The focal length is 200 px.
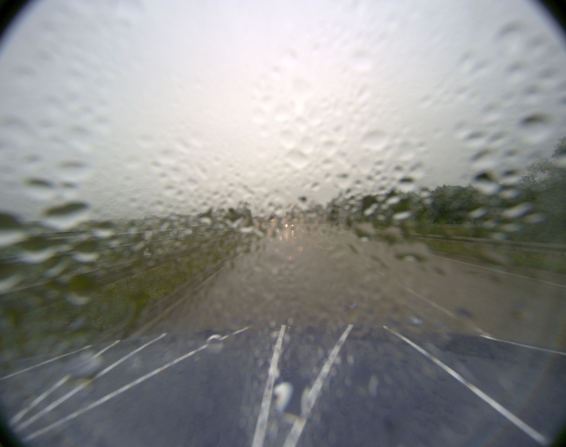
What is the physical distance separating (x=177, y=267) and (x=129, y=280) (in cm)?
275

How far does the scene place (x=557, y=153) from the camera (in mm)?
7932

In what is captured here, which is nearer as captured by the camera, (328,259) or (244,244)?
(328,259)

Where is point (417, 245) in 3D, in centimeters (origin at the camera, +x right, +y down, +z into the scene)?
(790, 115, 1177)

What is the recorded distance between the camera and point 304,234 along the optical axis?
25.3m

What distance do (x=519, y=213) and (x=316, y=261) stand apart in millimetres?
9766

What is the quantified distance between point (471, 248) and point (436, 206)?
8311 cm

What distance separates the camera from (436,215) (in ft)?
245

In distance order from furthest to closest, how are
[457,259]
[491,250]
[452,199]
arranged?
[452,199] → [457,259] → [491,250]

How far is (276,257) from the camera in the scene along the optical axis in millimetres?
9725

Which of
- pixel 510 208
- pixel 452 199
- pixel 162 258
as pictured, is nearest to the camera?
pixel 162 258

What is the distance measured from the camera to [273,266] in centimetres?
755

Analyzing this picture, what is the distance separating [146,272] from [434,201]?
9425 cm

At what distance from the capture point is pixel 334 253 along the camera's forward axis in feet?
34.0

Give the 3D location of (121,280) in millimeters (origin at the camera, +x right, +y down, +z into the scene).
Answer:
(-3073, 1025, 3751)

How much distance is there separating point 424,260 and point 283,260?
245 inches

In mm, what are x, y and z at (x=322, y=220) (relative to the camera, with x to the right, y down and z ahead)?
(12246, -1623, 63537)

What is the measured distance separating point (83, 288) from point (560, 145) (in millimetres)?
16331

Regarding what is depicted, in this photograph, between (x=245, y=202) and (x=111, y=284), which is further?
(x=245, y=202)

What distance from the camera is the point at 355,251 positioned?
11.3m

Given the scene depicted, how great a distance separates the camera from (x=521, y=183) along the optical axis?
30.6 feet

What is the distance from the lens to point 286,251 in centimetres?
1120

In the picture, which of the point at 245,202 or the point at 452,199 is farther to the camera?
the point at 452,199
